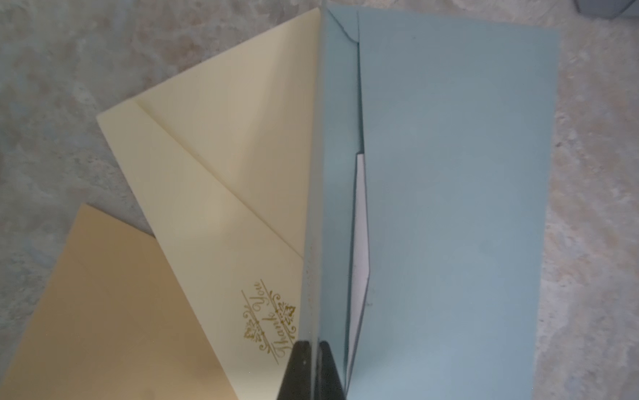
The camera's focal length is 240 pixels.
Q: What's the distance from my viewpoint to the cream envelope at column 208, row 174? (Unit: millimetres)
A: ~103 millimeters
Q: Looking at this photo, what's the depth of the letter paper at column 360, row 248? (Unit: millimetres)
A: ~107 millimeters
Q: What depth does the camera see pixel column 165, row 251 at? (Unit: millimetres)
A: ~100 millimeters
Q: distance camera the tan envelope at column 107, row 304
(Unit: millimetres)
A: ~97 millimeters
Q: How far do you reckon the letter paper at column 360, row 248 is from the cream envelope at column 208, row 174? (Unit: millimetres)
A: ~72 millimeters
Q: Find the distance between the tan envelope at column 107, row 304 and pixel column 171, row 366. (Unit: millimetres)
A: ~36 millimeters
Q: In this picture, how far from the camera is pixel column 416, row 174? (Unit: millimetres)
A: ~111 millimeters
